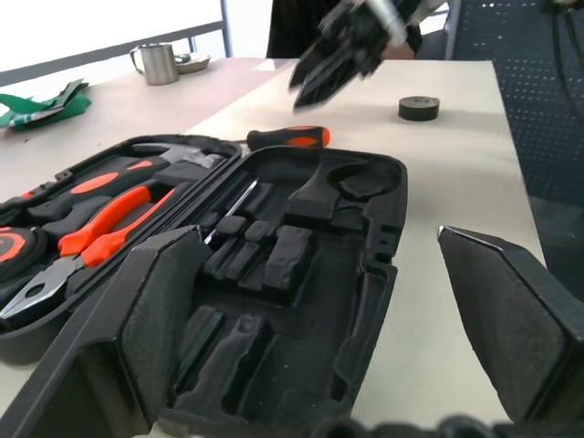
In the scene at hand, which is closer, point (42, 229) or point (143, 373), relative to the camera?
point (143, 373)

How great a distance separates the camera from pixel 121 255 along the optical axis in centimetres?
20.8

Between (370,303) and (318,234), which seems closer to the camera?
(370,303)

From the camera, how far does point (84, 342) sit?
0.057 meters

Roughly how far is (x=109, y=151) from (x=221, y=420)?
0.300m

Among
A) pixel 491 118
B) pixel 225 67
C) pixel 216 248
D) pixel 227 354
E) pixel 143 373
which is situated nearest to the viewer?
pixel 143 373

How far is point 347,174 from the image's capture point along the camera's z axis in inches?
11.83

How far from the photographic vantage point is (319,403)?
0.142 meters

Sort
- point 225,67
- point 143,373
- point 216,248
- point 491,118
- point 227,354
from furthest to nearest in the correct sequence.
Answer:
1. point 225,67
2. point 491,118
3. point 216,248
4. point 227,354
5. point 143,373

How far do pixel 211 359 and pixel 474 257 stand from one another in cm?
11.4

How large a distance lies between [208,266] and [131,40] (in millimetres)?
1041

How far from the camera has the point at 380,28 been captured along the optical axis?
10.58 inches

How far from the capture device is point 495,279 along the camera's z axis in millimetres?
76

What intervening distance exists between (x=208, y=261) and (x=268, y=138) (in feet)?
0.665

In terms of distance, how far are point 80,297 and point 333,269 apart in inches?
5.42

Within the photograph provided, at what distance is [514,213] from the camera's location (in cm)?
26.3

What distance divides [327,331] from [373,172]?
155 mm

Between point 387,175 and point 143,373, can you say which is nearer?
point 143,373

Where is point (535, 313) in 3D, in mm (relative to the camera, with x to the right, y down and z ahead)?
(44, 17, 64)

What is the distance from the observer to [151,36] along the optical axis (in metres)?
1.075

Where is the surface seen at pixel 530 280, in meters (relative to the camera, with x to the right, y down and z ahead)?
(0.045, 0.012, 0.067)

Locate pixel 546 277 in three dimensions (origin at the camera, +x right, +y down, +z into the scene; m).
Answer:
(0.048, 0.011, 0.068)

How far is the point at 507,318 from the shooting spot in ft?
0.232
